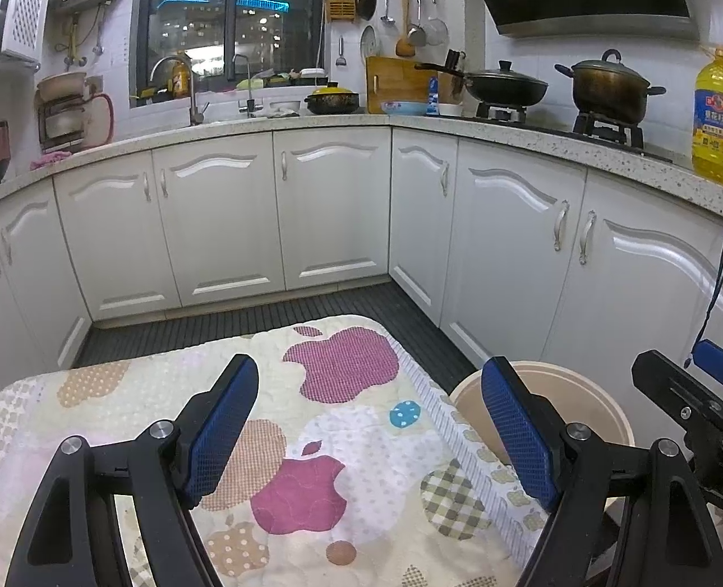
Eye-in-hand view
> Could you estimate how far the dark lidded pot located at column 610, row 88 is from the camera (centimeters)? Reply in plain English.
56.1 cm.
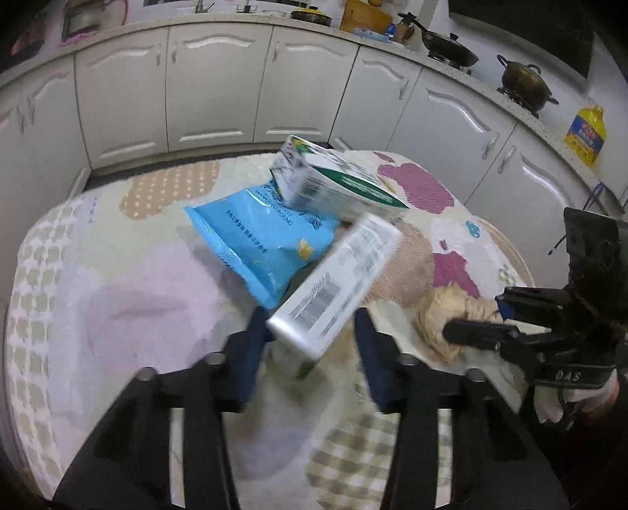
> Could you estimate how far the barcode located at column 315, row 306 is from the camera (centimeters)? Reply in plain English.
10.4 cm.
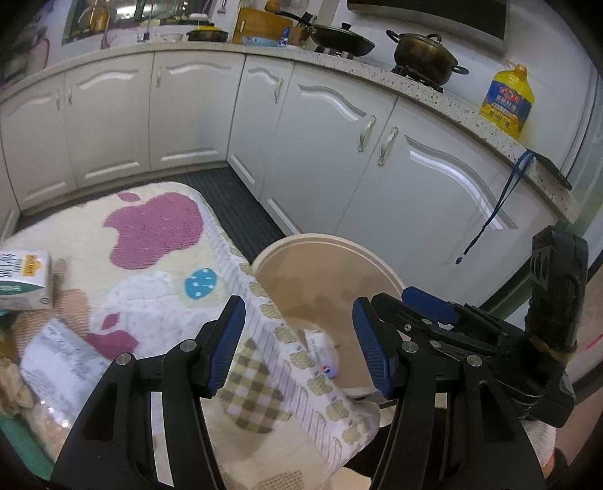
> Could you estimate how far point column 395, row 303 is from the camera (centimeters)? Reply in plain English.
15.3 cm.
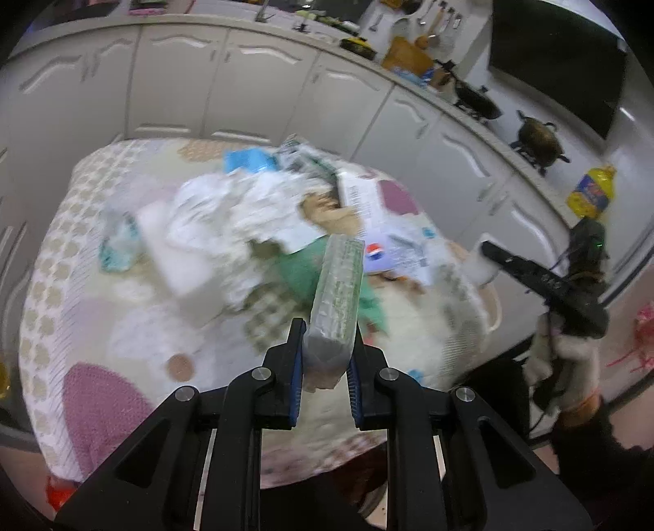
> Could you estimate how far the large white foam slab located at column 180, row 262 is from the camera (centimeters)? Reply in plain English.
13.5 cm.
